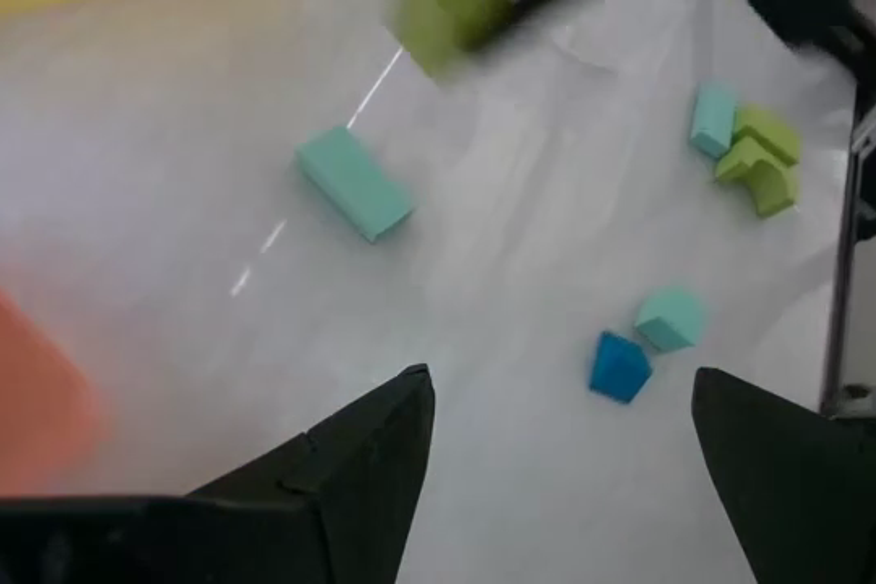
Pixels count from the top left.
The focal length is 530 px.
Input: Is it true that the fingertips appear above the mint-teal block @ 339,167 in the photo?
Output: No.
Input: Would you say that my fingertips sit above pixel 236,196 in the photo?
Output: No.
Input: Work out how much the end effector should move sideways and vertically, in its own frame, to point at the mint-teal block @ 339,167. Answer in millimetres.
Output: It's 103 millimetres left and 26 millimetres up in the gripper's frame.
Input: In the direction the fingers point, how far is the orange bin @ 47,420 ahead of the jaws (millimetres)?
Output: 81 millimetres in the pointing direction.
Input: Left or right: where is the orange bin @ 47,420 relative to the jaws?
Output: The answer is left.
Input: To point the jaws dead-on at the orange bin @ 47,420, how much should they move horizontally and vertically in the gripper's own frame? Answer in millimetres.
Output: To line the gripper up with the orange bin @ 47,420 in its own frame, it should move 198 millimetres left and 62 millimetres down.
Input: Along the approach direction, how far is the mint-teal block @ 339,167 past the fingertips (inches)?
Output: Something like 7.0 inches.
